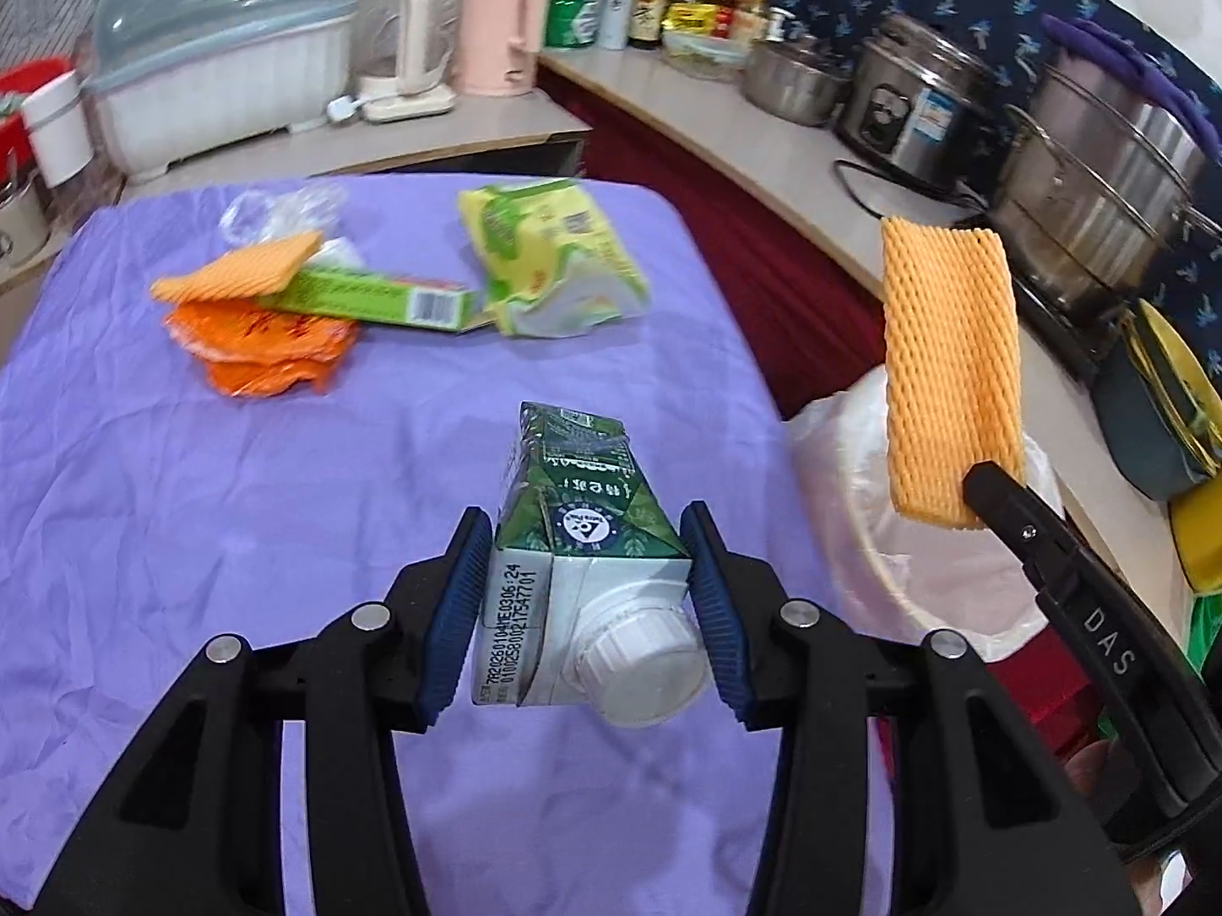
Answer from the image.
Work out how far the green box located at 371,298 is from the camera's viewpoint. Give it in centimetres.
32 centimetres from the camera.
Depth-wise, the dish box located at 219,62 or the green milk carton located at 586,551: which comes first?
The nearer one is the green milk carton.
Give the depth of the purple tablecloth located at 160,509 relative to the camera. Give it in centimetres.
23 centimetres or so.
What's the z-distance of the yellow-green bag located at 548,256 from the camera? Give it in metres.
Somewhere near 0.31 metres.
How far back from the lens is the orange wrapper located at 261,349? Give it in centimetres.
Estimated at 27 centimetres.
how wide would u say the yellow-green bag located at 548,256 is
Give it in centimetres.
I'd say 11 centimetres.
